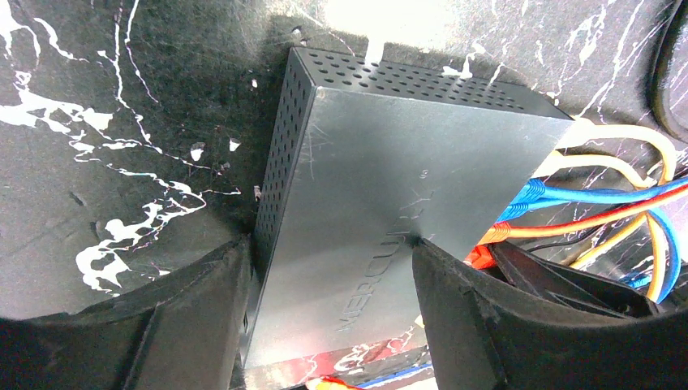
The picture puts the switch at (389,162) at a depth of 11cm.
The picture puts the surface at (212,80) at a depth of 10cm.
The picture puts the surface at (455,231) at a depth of 15cm.
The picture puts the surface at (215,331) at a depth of 10cm.
